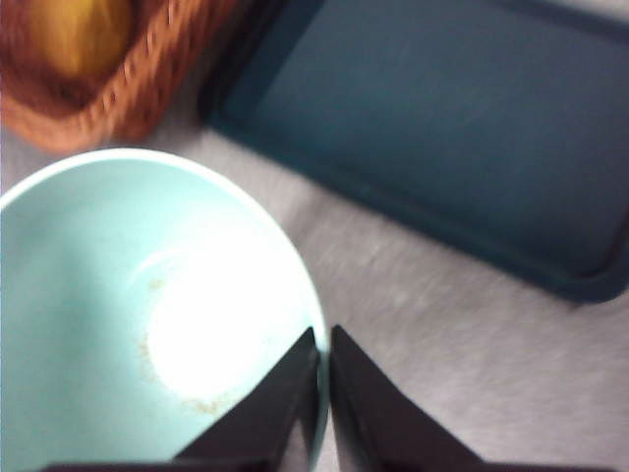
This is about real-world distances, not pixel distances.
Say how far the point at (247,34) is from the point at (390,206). Straight line: 0.156 m.
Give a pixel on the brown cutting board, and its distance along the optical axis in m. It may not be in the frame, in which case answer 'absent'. absent
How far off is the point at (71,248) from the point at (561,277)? Approximately 0.219 m.
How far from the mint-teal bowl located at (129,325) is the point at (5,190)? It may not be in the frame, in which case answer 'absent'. That's roughly 0.213 m.
